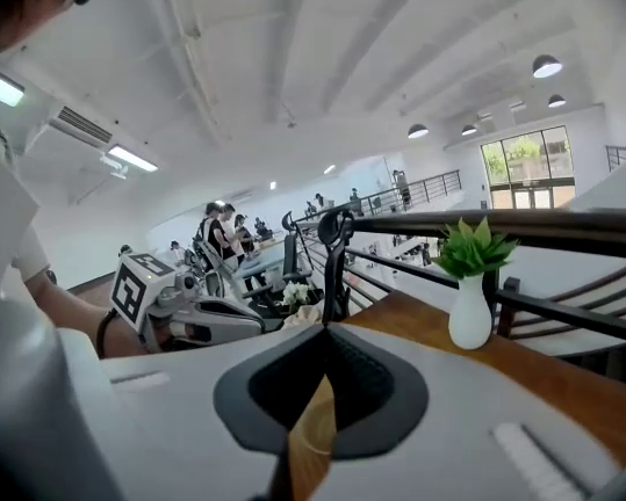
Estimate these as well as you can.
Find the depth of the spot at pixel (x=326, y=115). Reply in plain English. The range from the camera to the spot at pixel (x=326, y=115) is 4.06 m.
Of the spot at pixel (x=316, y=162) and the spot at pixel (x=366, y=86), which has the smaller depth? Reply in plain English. The spot at pixel (x=316, y=162) and the spot at pixel (x=366, y=86) differ in depth, and the closer of them is the spot at pixel (x=366, y=86).
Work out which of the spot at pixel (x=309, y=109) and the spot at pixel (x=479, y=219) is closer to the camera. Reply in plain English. Checking the spot at pixel (x=309, y=109) against the spot at pixel (x=479, y=219), the one with less depth is the spot at pixel (x=479, y=219).
